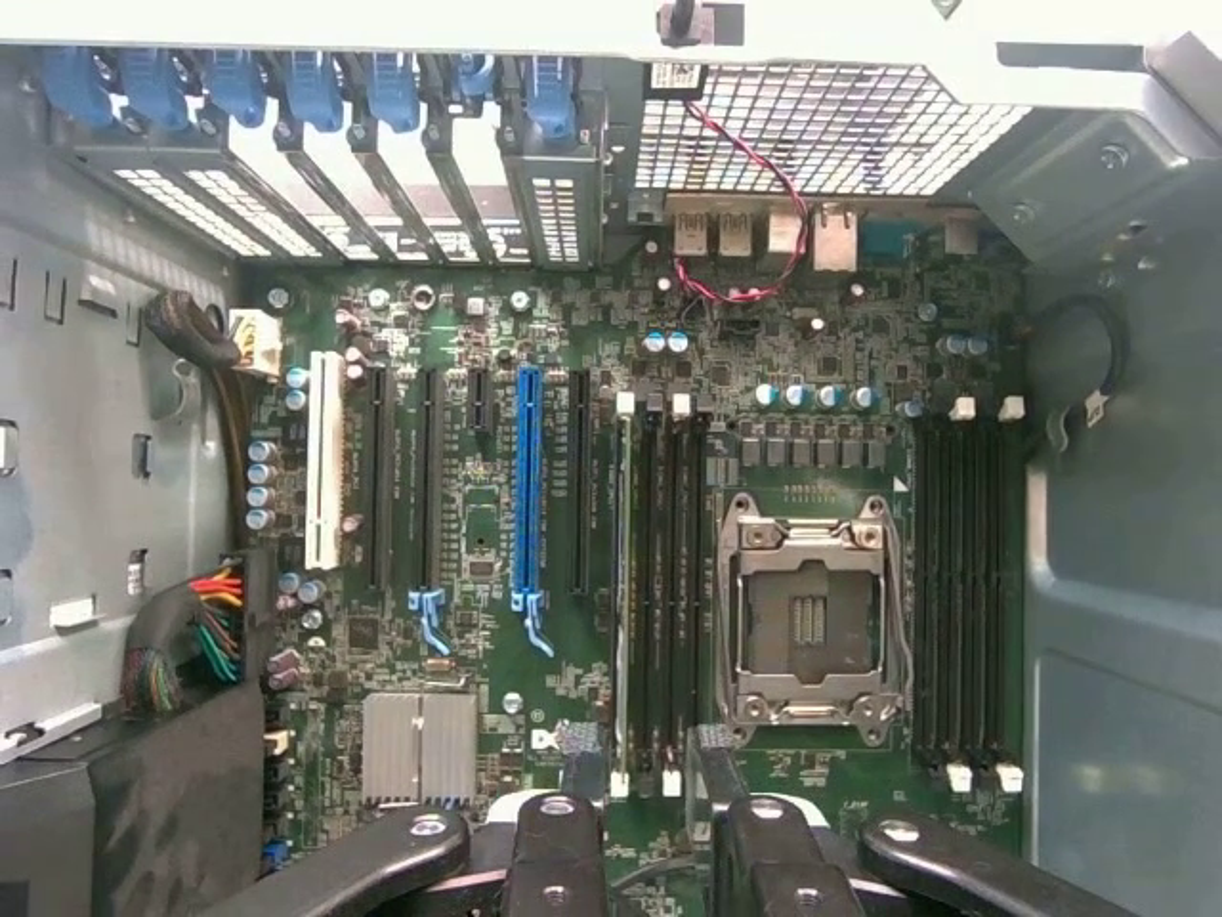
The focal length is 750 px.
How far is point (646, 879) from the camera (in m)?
0.30
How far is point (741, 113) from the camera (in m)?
0.22
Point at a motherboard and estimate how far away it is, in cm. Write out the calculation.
Location: (634, 511)
Edges: (285, 574), (1020, 544)
Size in pixels = √((1020 - 285)² + (574 - 544)²) = 736 px
Actual size ≈ 30.3 cm
Depth = focal length · actual size / size in pixels = 750 · 30.3 / 736 = 30.9 cm
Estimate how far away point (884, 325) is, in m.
0.32
